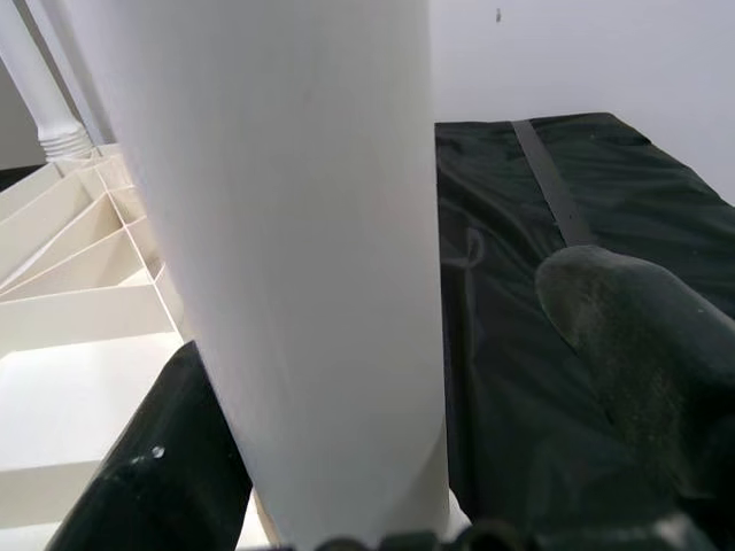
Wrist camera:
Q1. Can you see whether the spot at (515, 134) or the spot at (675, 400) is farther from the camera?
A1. The spot at (515, 134).

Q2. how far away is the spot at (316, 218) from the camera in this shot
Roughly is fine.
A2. ~2 inches.

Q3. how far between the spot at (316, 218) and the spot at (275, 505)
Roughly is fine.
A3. ~2 inches.

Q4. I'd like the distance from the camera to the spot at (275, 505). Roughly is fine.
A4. ~3 inches.

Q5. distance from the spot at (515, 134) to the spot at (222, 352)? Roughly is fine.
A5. ~21 inches.

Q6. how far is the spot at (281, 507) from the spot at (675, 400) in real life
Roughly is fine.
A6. ~2 inches.

